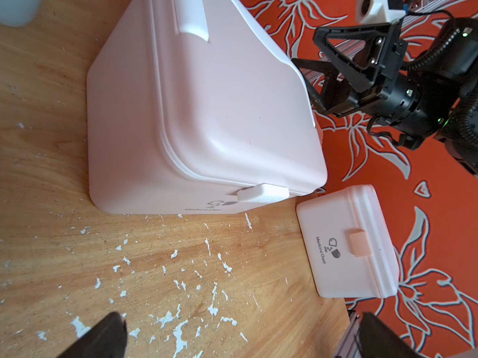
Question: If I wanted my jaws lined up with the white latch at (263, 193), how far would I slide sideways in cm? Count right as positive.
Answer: 1.7

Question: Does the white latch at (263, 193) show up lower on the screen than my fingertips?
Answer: no

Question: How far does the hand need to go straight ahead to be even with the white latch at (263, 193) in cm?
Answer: 10.5

